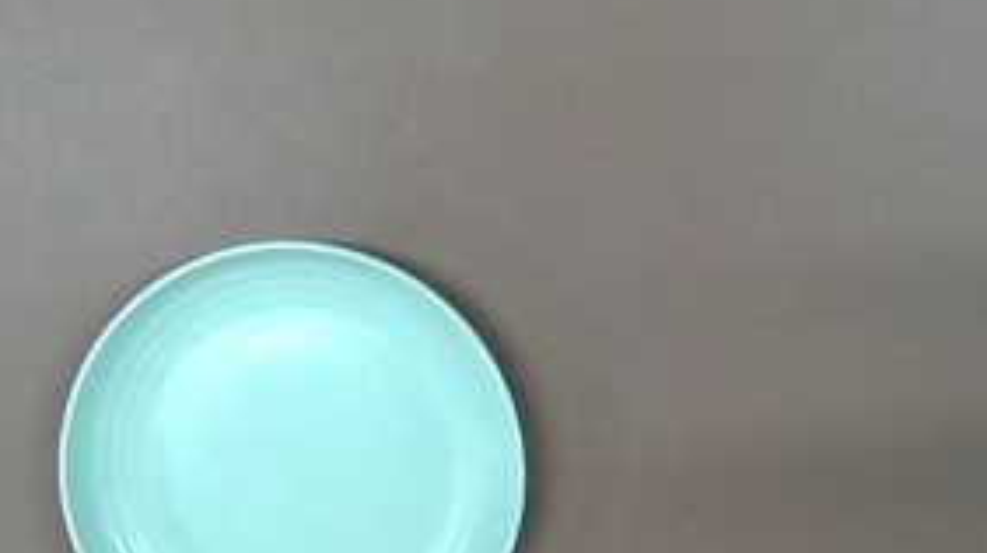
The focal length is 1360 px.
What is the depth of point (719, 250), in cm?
59.0
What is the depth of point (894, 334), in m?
0.592
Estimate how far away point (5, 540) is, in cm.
61.4
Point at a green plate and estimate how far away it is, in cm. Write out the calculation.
Location: (292, 439)
Opposite edges: (61, 470), (523, 470)
Apparent size = 523 - 61 = 462 px
Physical size ≈ 19.9 cm
Depth = focal length · physical size / apparent size = 1360 · 19.9 / 462 = 58.6 cm
